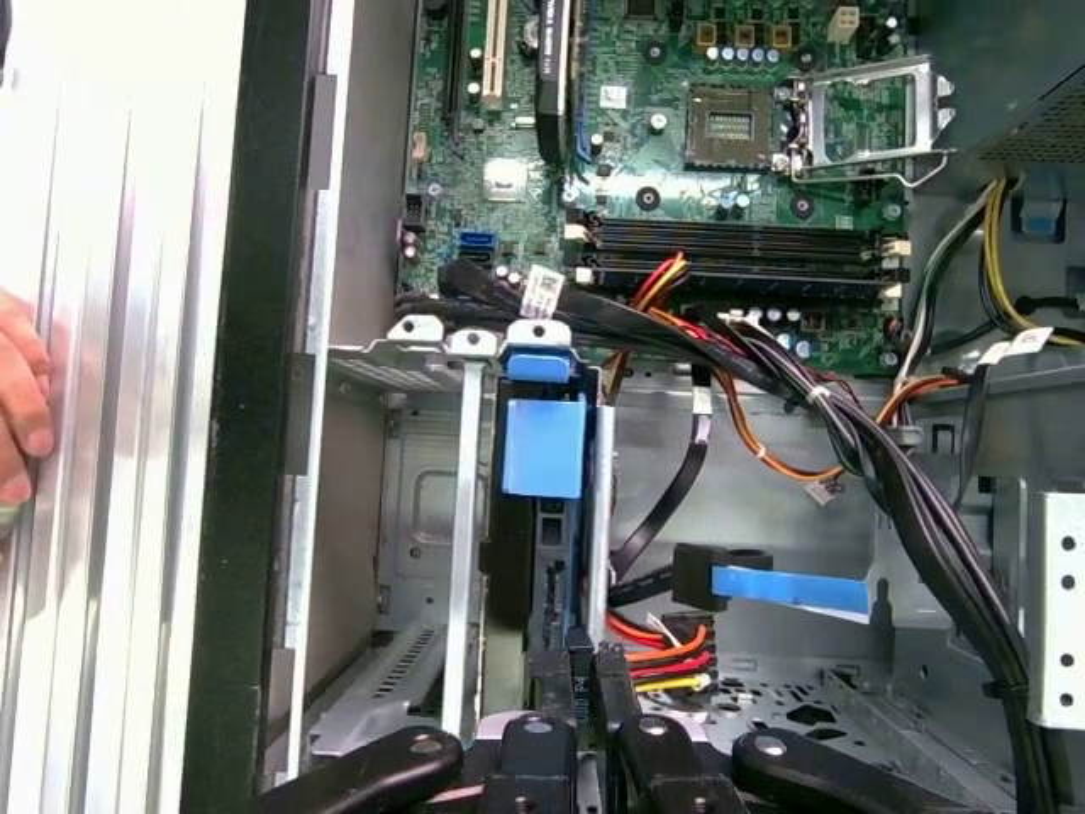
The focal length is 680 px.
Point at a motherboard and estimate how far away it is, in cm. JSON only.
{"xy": [607, 148], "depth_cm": 33.0}
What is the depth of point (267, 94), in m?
0.174
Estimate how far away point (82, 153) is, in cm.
35.7
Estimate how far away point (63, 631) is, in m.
0.345
